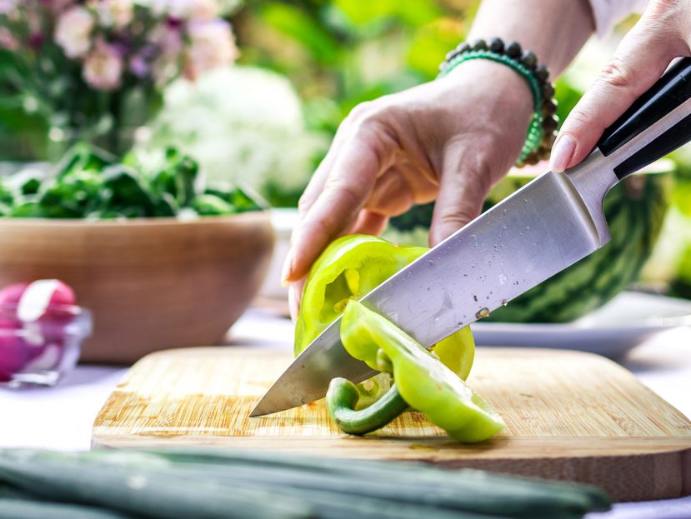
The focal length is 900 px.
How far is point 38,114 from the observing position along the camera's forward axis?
286cm

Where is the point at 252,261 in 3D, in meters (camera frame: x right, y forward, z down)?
(-0.16, 1.59, 0.00)

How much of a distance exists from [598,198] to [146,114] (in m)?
1.45

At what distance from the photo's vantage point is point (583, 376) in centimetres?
132

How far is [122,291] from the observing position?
145 centimetres

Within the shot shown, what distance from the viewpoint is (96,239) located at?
1434 mm

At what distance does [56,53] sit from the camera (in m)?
2.13

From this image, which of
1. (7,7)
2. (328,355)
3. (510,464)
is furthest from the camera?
(7,7)

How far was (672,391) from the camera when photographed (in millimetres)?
1397

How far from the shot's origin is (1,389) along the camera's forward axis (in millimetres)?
1345

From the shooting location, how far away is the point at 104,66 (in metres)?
2.08

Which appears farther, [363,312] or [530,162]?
[530,162]

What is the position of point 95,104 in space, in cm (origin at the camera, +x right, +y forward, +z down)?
(-61, 220, -38)

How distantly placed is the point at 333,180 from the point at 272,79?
1930 millimetres

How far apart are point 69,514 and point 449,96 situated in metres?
0.86

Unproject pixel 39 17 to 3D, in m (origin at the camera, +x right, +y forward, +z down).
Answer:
(-0.72, 2.10, -0.57)

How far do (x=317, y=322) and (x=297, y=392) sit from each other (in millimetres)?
101

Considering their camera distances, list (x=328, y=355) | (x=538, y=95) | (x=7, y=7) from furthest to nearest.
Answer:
(x=7, y=7)
(x=538, y=95)
(x=328, y=355)

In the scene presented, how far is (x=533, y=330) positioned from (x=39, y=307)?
2.62 feet

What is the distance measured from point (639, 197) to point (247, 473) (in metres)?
1.21

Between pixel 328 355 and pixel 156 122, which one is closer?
pixel 328 355

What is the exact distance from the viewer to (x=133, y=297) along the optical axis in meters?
1.46

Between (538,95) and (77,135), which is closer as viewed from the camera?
(538,95)
